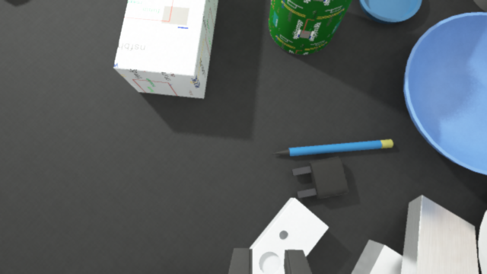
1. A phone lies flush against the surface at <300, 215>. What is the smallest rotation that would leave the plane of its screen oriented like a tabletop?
approximately 0 deg
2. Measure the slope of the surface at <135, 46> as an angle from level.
approximately 0 deg
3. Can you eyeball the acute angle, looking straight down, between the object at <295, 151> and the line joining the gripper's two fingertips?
approximately 6 deg
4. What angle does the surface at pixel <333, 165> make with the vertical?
approximately 87 deg
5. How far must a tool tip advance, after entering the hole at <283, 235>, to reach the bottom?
approximately 0.6 centimetres
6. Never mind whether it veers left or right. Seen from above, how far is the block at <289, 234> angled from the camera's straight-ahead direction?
approximately 44 deg
